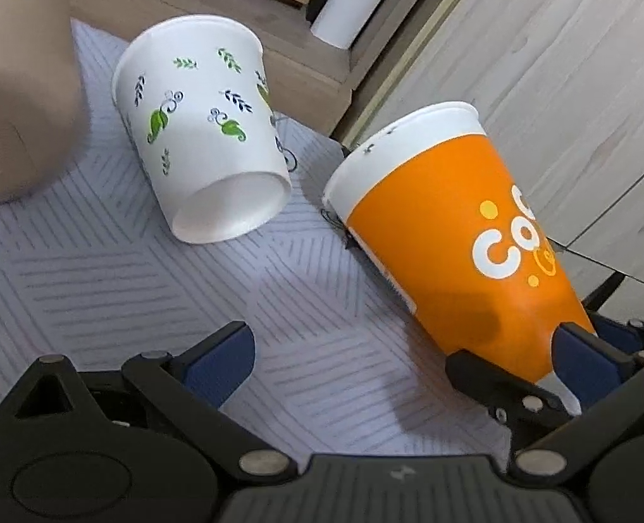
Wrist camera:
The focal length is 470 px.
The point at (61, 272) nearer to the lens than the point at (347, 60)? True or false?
True
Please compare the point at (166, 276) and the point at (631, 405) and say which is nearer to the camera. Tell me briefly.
The point at (631, 405) is in front.
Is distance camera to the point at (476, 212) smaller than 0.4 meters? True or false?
True
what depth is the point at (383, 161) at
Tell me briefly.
About 0.190 meters from the camera.
